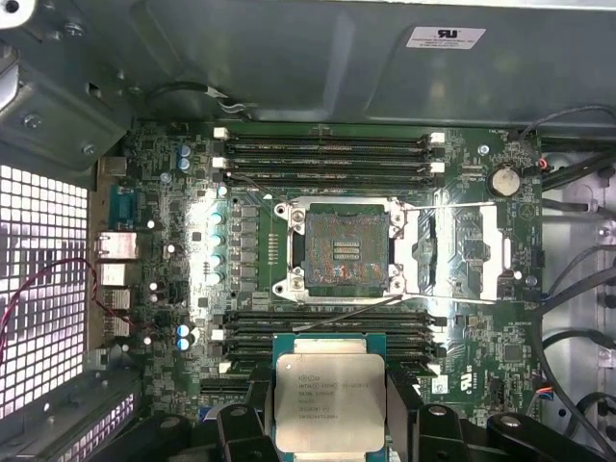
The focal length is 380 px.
Which of the cpu and the open socket is at the front, depth-wise?
(A) the cpu
(B) the open socket
Answer: (A) the cpu
Confirm or deny: the open socket is wider than 0.09 metres.
(A) Yes
(B) No
Answer: (B) No
How long does the open socket measure from end to end?
(A) 0.027 metres
(B) 0.141 metres
(C) 0.047 metres
(D) 0.081 metres
Answer: (B) 0.141 metres
